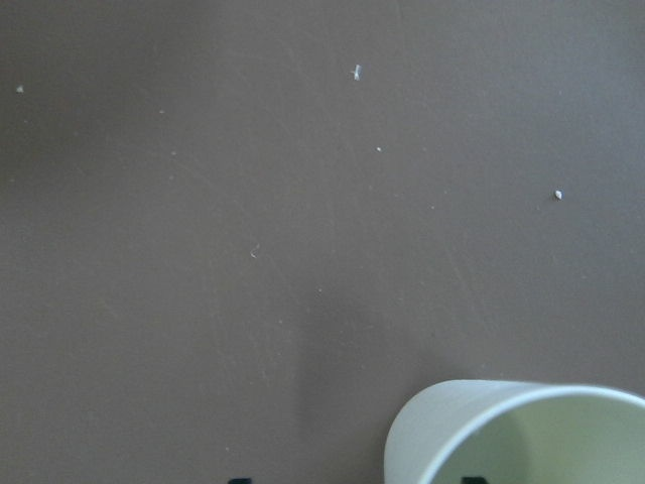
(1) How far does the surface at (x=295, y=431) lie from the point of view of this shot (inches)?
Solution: 7.0 inches or so.
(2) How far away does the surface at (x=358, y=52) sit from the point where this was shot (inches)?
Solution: 8.1 inches or so.
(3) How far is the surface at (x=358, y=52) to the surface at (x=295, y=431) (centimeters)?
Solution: roughly 16.0 centimeters
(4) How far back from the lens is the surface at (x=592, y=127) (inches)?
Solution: Close to 7.9 inches.
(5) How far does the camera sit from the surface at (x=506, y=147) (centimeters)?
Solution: Depth: 19.8 centimeters.
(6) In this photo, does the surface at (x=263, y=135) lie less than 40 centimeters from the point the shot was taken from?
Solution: yes
